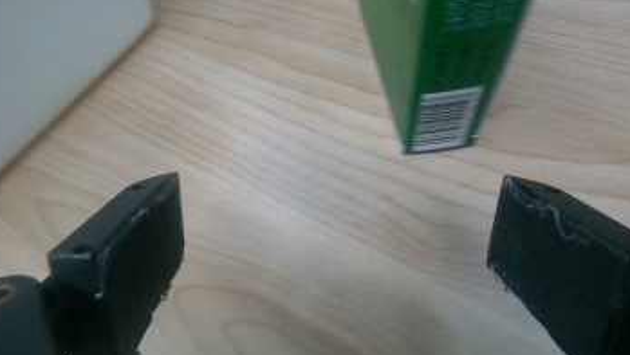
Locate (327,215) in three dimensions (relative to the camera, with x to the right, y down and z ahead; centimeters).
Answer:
(0.4, 1.4, 14.4)

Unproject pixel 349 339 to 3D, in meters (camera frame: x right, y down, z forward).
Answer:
(0.010, 0.050, 0.120)

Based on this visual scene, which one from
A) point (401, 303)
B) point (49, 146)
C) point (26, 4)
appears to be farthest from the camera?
point (49, 146)

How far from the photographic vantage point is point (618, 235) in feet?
0.223

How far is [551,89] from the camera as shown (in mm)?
170

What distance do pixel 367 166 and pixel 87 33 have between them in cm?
14.0

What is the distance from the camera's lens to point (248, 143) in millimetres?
165

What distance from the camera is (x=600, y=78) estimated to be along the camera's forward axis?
0.171 m

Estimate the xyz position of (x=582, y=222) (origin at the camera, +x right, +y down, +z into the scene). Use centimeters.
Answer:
(4.8, 0.8, 7.2)

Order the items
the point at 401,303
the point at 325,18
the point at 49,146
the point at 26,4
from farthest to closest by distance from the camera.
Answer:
the point at 325,18, the point at 49,146, the point at 26,4, the point at 401,303

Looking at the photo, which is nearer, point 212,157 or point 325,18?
point 212,157

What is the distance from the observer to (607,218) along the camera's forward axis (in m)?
0.073

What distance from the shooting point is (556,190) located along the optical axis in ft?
0.282

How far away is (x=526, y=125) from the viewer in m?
0.160

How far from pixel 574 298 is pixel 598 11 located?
0.596 ft

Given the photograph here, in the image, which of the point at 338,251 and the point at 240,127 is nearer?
the point at 338,251

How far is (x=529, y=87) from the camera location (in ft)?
0.561

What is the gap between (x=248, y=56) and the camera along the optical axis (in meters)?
0.194

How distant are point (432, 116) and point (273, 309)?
8.4 cm

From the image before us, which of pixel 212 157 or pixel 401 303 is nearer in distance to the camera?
pixel 401 303

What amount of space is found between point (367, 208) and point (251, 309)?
5.4cm

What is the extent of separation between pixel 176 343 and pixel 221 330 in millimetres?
15

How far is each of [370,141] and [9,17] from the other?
0.480 feet
